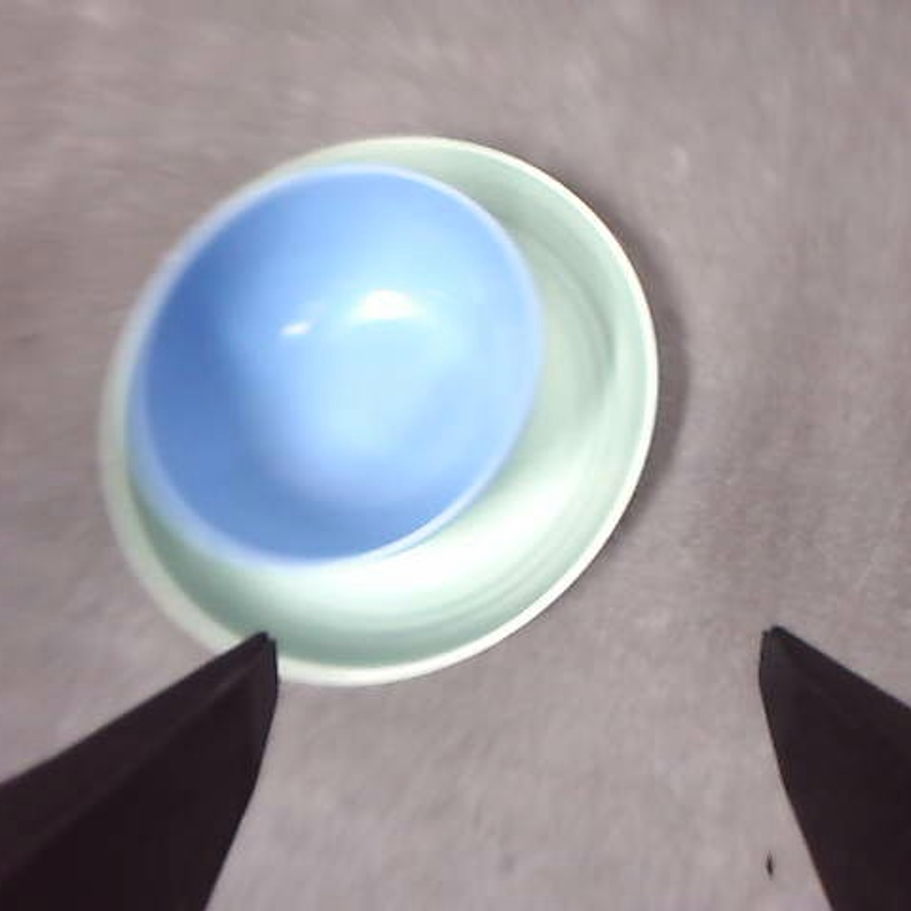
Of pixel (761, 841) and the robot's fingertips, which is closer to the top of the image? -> the robot's fingertips
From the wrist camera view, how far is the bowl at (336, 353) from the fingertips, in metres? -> 0.233 m
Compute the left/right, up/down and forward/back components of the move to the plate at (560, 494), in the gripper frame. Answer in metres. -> 0.014 m right, 0.051 m down, 0.171 m forward
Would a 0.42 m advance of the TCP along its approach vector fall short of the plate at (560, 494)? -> no
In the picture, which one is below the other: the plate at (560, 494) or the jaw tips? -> the jaw tips
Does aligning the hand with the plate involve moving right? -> yes
